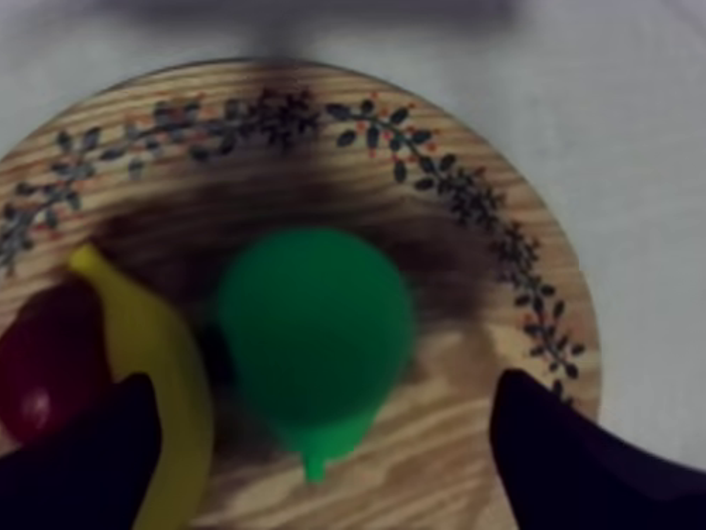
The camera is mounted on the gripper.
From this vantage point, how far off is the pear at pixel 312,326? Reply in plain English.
Roughly 156 mm from the viewpoint.

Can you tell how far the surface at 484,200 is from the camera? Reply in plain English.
Maybe 199 mm.

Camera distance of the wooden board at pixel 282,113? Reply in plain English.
It's about 180 mm away.

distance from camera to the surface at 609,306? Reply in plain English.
Around 232 mm.

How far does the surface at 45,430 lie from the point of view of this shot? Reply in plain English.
Close to 146 mm.

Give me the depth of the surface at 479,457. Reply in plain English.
227 mm.

